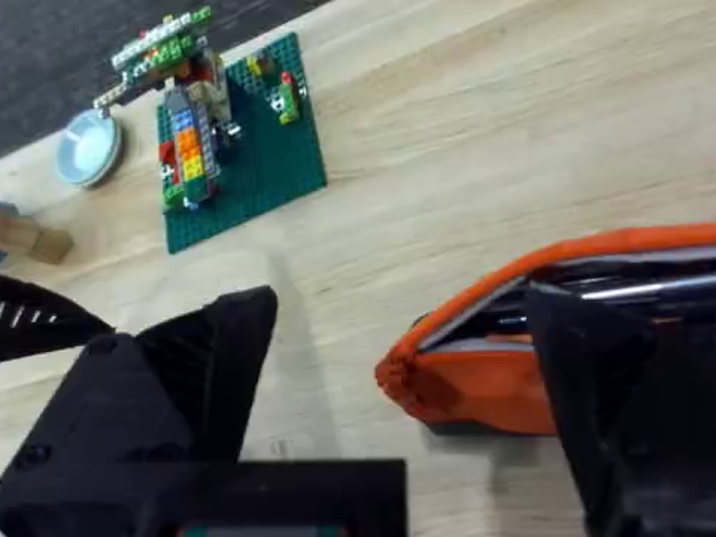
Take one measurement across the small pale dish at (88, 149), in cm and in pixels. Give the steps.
Actual span ≈ 8.5 cm
Opposite edges: (61, 177), (119, 119)
Span in pixels = √((119 - 61)² + (177 - 119)²) = 82 px
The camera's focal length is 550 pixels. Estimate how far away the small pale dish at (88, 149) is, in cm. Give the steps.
Distance = focal length · actual span / span in pixels = 550 · 8.5 / 82 = 57.0 cm
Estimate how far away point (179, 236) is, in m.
0.478
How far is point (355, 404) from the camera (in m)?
0.375
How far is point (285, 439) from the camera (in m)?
0.388
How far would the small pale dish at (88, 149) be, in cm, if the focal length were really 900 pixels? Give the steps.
Distance = focal length · actual span / span in pixels = 900 · 8.5 / 82 = 93.3 cm
